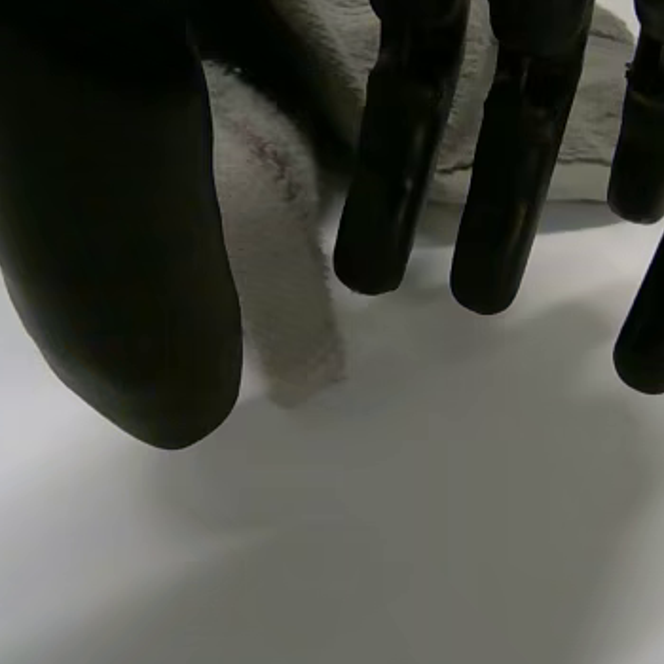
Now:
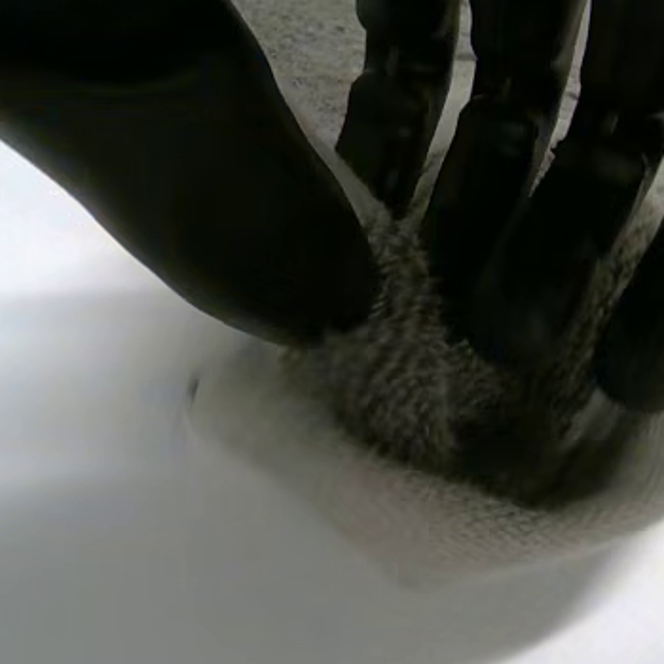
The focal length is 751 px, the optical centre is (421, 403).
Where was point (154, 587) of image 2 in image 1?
[273, 509]
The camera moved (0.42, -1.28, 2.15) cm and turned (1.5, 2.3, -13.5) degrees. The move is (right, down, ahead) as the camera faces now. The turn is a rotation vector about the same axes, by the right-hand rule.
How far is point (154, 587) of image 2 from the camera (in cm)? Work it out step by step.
Match in image 1: (273, 509)
Lens distortion: small
Corrected for the turn = (273, 509) rotated by (-1.5, -2.3, 13.5) degrees = (218, 488)
Disparity in y = 488 − 587 = -99 px
Pixels from centre = 488 − 403 = 85 px
Depth = (focal length × move down − pixels from centre × move ahead) / disparity = (751 × (-1.28) − 85 × 2.15) / (-99) = (-961.28 − 182.75) / (-99) = -1144.03 / (-99) = 11.6 cm
